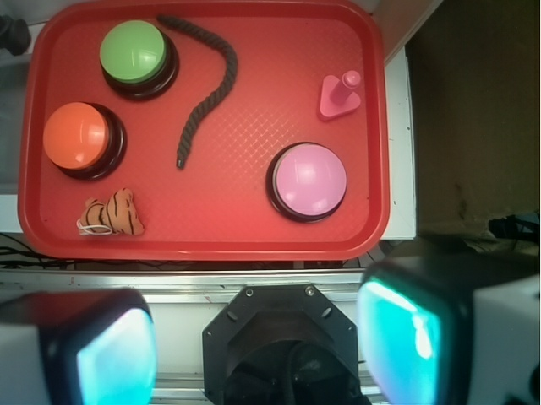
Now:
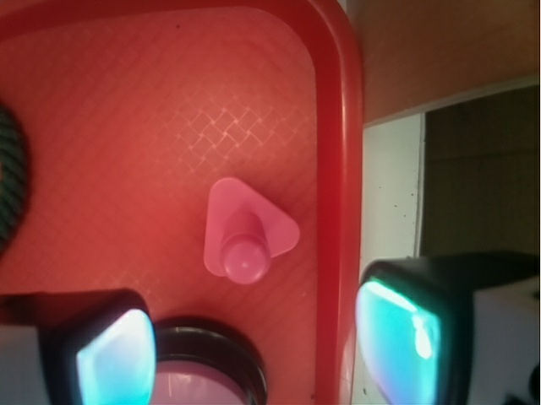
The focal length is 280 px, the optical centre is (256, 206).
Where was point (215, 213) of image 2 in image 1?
[325, 89]
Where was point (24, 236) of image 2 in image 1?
[230, 102]
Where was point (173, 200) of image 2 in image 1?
[304, 89]
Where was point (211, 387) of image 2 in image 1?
[329, 152]
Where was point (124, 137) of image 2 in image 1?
[284, 63]
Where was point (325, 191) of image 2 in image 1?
[369, 86]
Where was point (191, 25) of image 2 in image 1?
[312, 24]
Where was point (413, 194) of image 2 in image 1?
[406, 95]
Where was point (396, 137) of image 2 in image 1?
[396, 72]
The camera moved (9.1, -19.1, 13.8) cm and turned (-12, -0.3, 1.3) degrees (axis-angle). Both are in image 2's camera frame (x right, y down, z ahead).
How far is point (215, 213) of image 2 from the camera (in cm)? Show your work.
Match in image 1: (325, 89)
Lens distortion: small
With the camera's turn undone = (325, 89) rotated by (12, 0.3, -1.3) degrees = (331, 10)
Disparity in y = 10 - 213 = -203 px
Pixels from centre = 10 - 206 = -196 px
Depth = (focal length * move down - pixels from centre * move ahead) / disparity = (280 * (-19.1) - (-196) * 13.8) / (-203) = (-5348 - (-2704.8)) / (-203) = -2643.2 / (-203) = 13.0 cm
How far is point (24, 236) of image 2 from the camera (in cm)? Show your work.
Match in image 1: (230, 102)
Lens distortion: too large to triangulate
Estimated depth: about 13.7 cm
